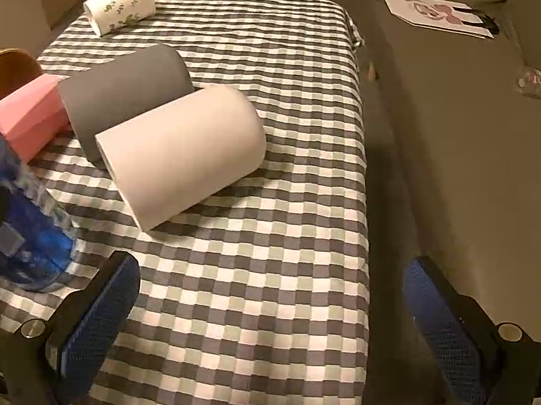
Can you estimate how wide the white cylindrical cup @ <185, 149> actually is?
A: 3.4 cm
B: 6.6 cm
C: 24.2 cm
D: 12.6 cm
B
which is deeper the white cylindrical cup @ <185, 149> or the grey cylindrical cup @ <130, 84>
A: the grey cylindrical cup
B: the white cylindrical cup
A
